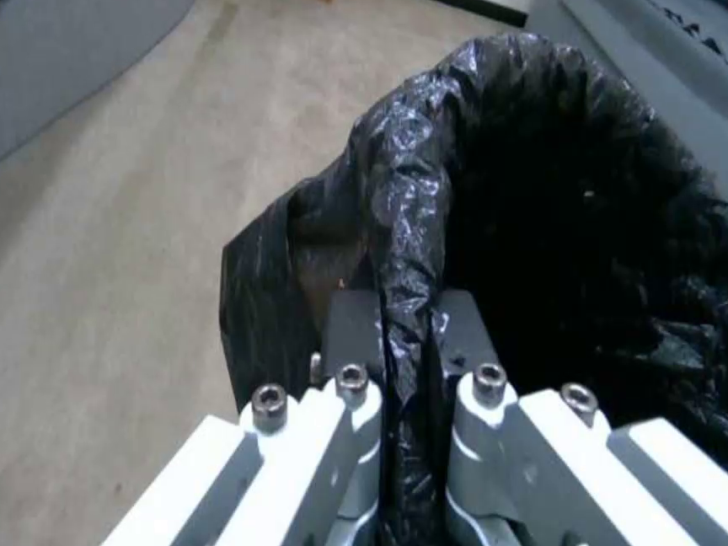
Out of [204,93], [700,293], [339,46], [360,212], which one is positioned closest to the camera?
[360,212]

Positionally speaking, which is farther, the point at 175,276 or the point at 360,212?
the point at 175,276

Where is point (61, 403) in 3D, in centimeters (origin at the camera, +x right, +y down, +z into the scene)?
(-36.3, 11.7, 48.0)

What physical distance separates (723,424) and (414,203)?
0.196 m

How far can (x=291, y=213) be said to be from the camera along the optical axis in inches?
5.35

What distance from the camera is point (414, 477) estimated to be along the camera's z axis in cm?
8.7

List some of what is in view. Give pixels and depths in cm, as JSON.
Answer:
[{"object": "trash bin", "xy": [559, 234], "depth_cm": 21.2}]

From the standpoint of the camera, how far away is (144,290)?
1.970ft

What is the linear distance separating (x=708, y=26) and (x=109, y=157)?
1311 millimetres

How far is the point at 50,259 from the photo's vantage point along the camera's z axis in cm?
59.1

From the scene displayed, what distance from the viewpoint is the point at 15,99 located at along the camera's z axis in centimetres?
66.6

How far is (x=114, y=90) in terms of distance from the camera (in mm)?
864

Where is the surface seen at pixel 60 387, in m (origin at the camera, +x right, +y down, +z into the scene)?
(-0.372, 0.105, 0.490)

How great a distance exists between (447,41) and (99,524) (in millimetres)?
1486

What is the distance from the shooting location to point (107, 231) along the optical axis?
0.645m

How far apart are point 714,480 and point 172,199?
30.61 inches

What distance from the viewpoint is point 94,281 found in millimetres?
587

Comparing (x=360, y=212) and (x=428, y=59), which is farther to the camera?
(x=428, y=59)
